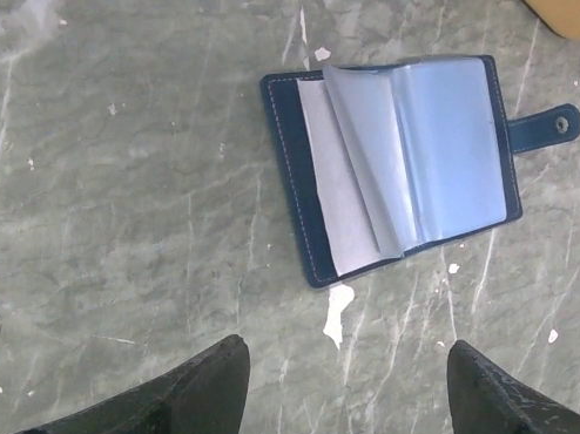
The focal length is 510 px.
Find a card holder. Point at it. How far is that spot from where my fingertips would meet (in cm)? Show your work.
Where the fingertips would meet: pixel (346, 344), depth ≈ 14.9 cm
Card holder: pixel (398, 143), depth ≈ 27.2 cm
Ahead = object depth − fingertip depth = 27.2 − 14.9 = 12.3 cm
Right of the fingertips ≈ 2.3 cm
Down from the fingertips ≈ -9.3 cm
Straight-line distance = √(ahead² + right² + down²) = √(12.3² + 2.3² + (-9.3)²) = 15.6 cm
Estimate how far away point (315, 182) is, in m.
0.248
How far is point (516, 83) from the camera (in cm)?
33.0
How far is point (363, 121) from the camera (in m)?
0.260
